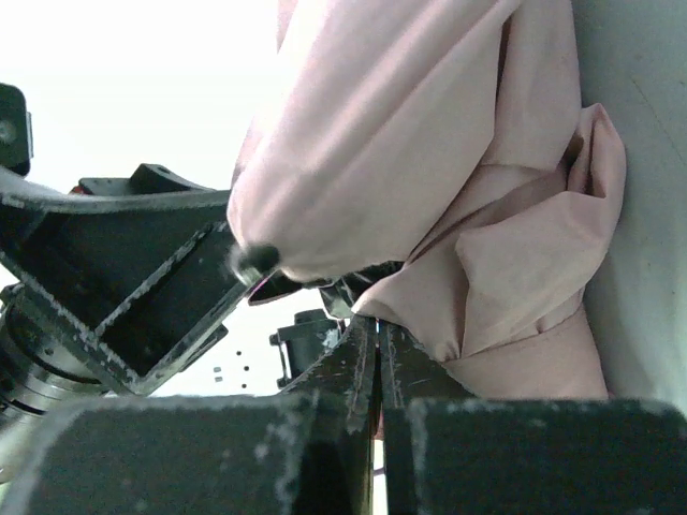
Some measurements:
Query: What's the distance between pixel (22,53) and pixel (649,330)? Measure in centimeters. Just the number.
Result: 86.0
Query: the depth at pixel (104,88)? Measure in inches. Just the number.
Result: 28.4
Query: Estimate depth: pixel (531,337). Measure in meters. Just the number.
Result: 0.123
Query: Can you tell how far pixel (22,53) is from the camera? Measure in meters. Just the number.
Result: 0.700
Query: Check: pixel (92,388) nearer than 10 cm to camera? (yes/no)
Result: No
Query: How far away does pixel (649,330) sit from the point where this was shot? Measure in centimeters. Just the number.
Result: 10.4
